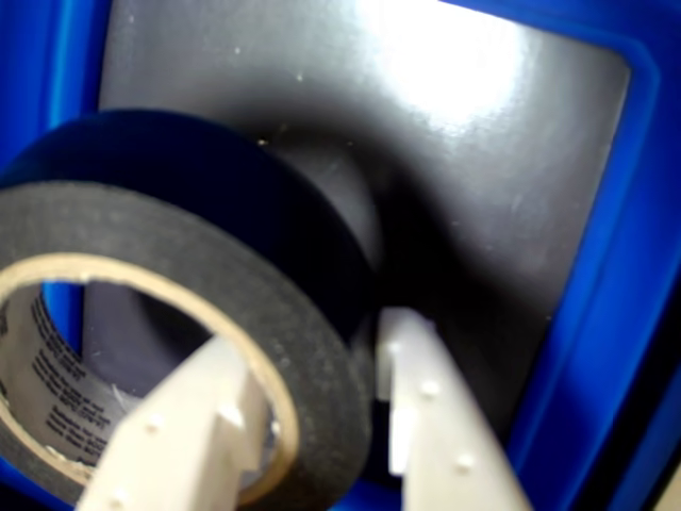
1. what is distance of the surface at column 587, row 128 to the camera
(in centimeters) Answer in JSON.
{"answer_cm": 11.3}
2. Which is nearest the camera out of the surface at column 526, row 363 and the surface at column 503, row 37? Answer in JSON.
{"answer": "surface at column 503, row 37"}
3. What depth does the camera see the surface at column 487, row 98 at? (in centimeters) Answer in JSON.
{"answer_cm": 11.6}
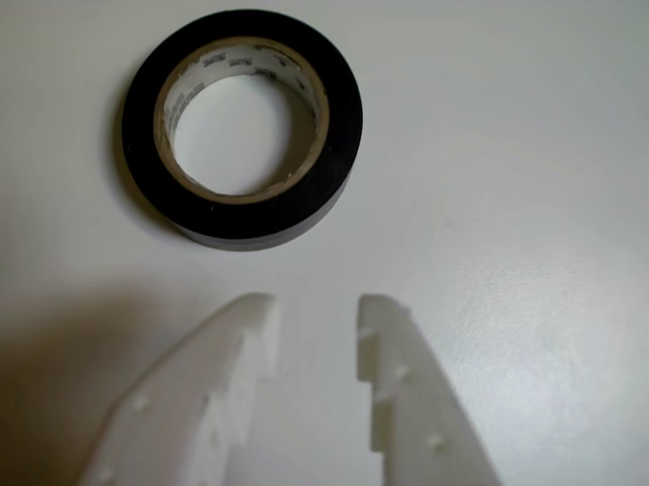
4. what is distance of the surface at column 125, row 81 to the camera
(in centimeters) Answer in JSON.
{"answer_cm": 16.9}
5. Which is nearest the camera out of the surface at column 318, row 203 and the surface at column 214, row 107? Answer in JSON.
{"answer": "surface at column 318, row 203"}
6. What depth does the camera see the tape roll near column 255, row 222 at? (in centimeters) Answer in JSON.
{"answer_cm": 14.2}
